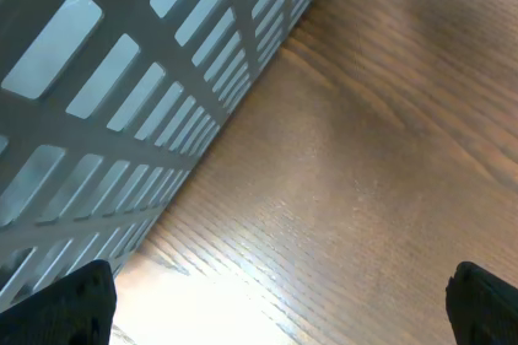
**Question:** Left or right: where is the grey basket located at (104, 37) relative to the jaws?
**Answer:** Left, I think.

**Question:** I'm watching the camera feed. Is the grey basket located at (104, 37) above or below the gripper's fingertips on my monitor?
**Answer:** The grey basket located at (104, 37) appears above the gripper's fingertips in the photo.

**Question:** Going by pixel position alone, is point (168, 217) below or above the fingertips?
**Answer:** In the photo, point (168, 217) is above the fingertips.

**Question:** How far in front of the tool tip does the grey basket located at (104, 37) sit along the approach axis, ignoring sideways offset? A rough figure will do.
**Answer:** Close to 0.05 m.

